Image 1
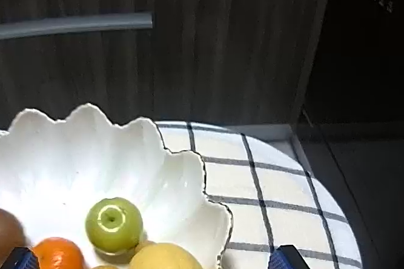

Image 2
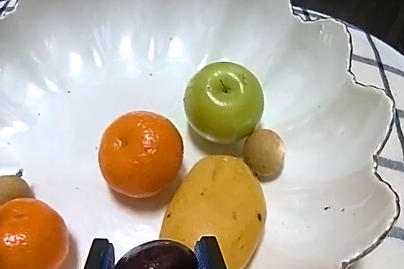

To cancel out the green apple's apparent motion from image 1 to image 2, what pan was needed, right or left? right
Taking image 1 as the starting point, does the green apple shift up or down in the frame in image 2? up
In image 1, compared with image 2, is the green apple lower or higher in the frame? lower
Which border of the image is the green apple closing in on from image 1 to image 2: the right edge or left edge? right edge
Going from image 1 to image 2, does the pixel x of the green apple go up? yes
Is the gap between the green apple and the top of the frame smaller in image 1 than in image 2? no
